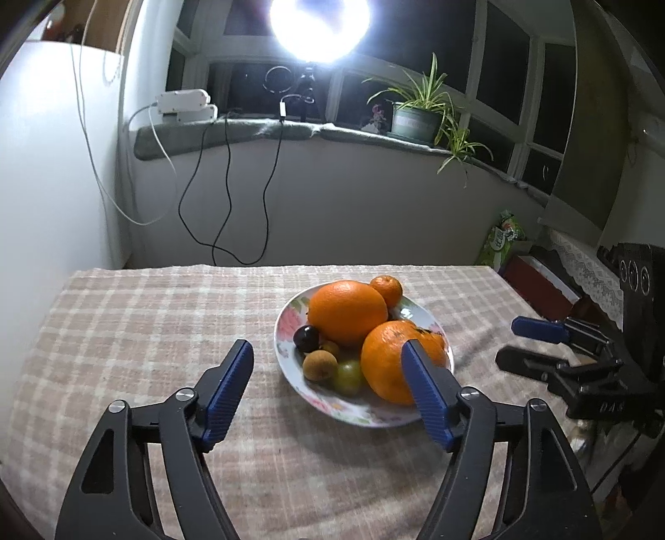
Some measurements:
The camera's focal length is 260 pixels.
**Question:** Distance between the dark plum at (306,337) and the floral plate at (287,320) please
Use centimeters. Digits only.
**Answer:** 3.6

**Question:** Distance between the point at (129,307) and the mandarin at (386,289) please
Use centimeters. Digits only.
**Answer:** 30.7

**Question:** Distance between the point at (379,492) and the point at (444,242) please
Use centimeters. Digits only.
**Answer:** 81.3

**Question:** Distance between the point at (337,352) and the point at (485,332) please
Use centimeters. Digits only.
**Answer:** 23.3

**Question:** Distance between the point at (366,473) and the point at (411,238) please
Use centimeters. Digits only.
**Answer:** 70.4

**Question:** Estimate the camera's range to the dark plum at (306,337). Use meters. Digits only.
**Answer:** 0.218

